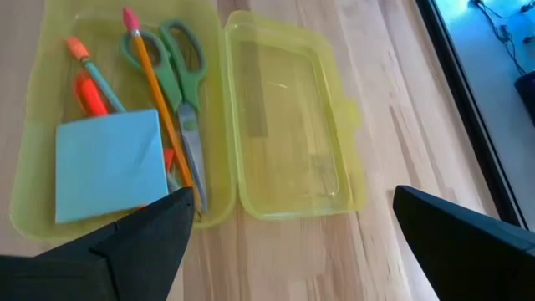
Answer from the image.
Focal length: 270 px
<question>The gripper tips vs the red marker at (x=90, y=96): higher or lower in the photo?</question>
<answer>Lower</answer>
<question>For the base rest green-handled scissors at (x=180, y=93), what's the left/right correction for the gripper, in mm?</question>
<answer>Left 98 mm</answer>
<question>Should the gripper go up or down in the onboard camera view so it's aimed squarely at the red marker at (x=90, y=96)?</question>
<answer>Up</answer>
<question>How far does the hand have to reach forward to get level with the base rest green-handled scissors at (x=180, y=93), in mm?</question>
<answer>160 mm</answer>
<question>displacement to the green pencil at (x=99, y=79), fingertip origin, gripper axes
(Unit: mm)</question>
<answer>Left 161 mm; up 32 mm; forward 143 mm</answer>
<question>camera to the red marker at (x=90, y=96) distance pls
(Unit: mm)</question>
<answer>226 mm</answer>
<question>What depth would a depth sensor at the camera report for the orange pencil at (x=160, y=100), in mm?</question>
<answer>239 mm</answer>
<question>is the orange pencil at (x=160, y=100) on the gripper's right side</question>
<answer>No</answer>
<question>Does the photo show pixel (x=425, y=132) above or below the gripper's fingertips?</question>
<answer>Above</answer>
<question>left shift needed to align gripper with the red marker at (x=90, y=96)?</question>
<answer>Yes</answer>
